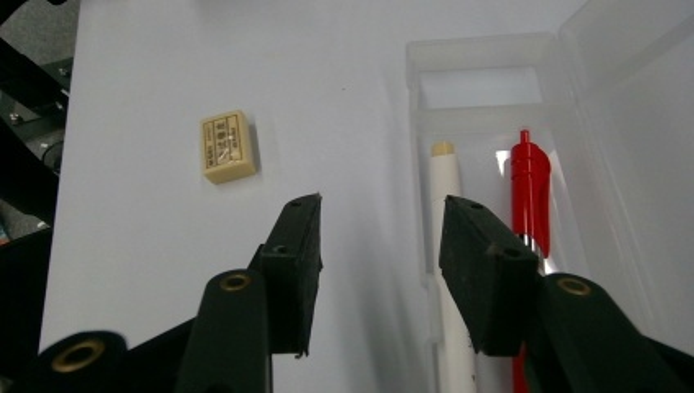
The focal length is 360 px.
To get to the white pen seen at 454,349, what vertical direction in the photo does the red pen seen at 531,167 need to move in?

Down

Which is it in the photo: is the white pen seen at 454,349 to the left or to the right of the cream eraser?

Right

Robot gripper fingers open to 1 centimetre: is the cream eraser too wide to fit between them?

Yes

